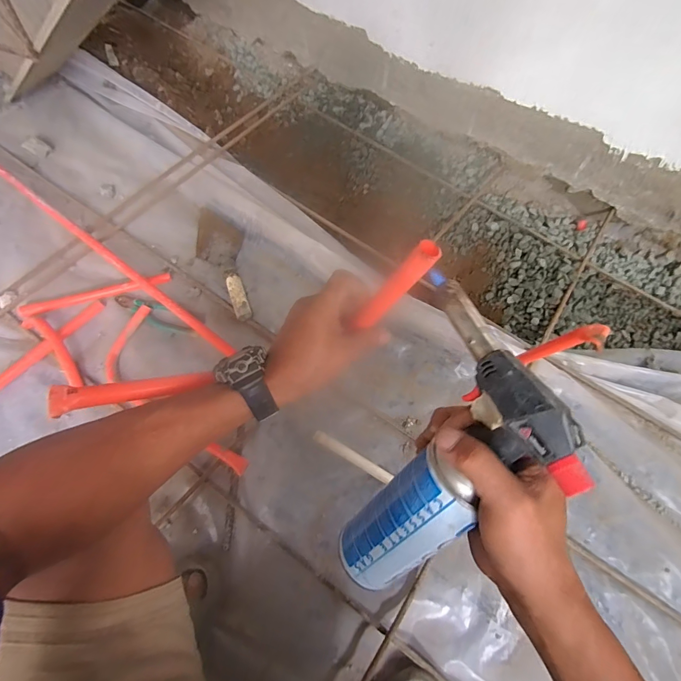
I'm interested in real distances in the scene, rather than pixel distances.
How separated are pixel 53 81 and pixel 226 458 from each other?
1.234 metres

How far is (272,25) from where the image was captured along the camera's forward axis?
1.174 m

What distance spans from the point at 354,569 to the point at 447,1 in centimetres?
112.4

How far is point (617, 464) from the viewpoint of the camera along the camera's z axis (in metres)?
0.712

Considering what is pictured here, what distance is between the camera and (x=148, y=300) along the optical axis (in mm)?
846

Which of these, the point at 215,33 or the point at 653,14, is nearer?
the point at 653,14

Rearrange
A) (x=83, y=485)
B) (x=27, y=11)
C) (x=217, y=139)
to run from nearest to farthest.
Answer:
(x=83, y=485) < (x=27, y=11) < (x=217, y=139)

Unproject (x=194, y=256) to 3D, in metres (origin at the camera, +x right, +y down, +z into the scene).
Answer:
(-0.352, -0.202, 0.884)

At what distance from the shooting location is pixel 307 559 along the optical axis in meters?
0.643

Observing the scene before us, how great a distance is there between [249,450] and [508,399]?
0.580 metres

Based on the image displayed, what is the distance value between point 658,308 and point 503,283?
36.6 cm

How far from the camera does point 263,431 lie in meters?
0.728

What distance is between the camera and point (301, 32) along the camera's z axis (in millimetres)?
1124

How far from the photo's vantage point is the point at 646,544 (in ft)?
2.089

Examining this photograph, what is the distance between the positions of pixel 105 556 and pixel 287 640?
44.6 cm

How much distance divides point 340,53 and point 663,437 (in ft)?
4.145

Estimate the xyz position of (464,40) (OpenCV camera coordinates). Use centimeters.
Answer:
(29.3, -71.1, 87.1)

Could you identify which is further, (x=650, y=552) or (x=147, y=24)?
(x=147, y=24)

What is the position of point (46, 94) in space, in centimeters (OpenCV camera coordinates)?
(-85.2, -71.3, 106.7)

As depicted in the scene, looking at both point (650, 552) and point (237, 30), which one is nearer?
point (650, 552)

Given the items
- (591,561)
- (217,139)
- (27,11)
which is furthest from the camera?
(217,139)

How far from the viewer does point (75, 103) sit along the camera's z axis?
3.496 ft

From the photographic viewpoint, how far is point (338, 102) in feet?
3.782
